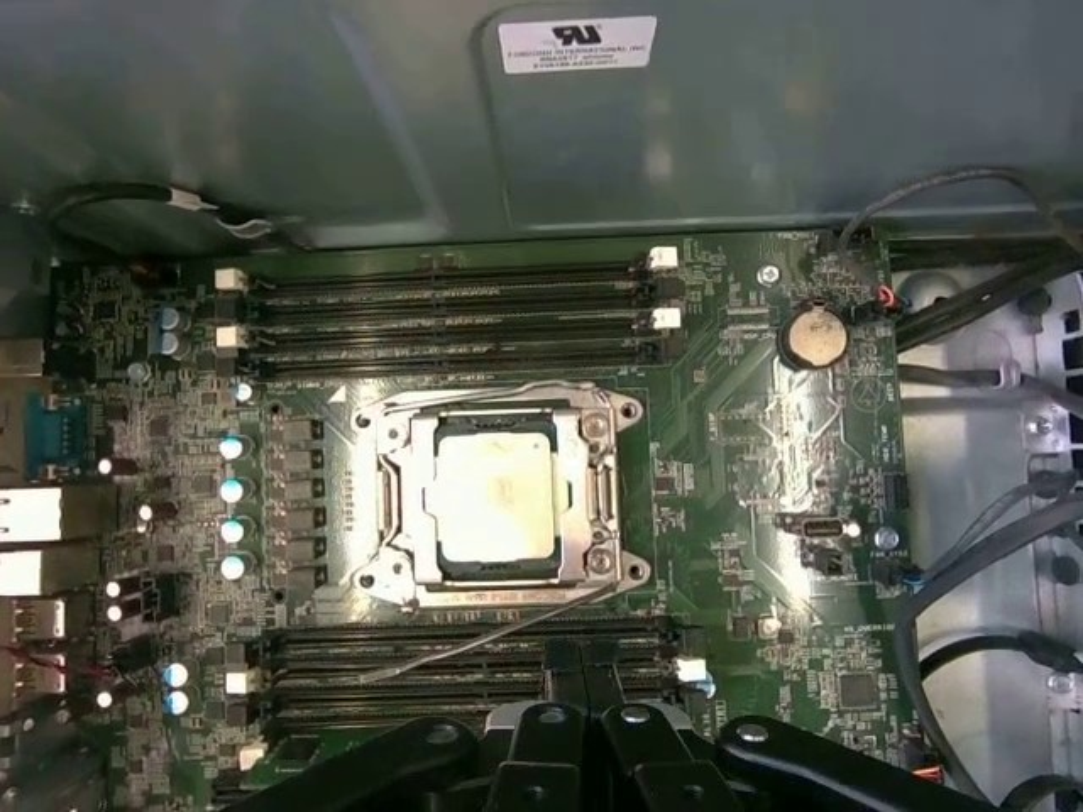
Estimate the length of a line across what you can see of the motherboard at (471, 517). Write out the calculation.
Physical size ≈ 28.5 cm
Edge pixels: (98, 539), (906, 492)
Apparent size = √((906 − 98)² + (539 − 492)²) = 809 px
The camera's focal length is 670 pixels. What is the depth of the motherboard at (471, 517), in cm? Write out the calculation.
Distance = focal length × physical size / apparent size = 670 × 28.5 / 809 = 23.6 cm
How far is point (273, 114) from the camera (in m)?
0.158
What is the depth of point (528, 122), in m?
0.163
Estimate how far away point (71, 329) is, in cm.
24.1
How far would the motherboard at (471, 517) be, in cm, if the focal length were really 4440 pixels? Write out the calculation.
Distance = focal length × physical size / apparent size = 4440 × 28.5 / 809 = 156.4 cm
